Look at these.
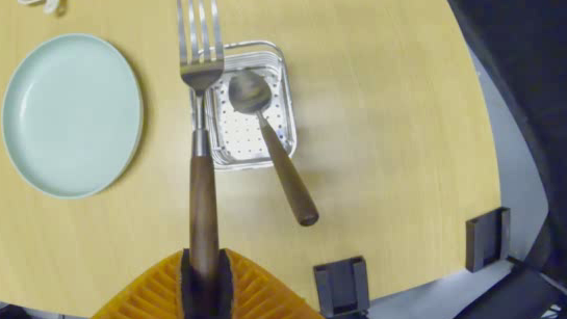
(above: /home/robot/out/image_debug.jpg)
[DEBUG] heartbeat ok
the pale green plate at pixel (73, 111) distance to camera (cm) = 32.8
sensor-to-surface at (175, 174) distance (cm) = 33.3
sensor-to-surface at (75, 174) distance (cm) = 32.9
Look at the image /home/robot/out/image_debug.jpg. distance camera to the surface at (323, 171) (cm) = 32.8
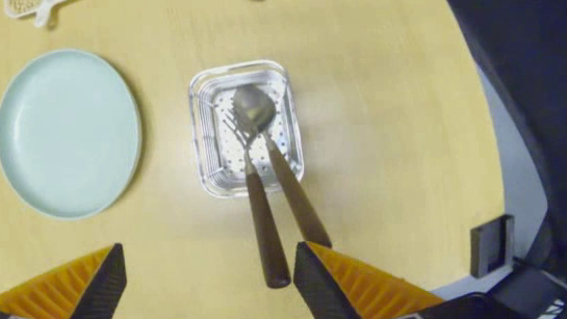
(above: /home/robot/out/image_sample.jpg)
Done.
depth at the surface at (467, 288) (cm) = 90.6
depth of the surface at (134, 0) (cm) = 32.0
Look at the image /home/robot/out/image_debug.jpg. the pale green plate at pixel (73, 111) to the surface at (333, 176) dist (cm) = 29.9
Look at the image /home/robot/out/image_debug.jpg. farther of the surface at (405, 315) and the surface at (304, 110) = surface at (405, 315)
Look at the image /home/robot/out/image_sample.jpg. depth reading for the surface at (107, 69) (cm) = 30.1
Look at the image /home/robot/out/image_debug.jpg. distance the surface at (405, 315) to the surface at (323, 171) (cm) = 96.4
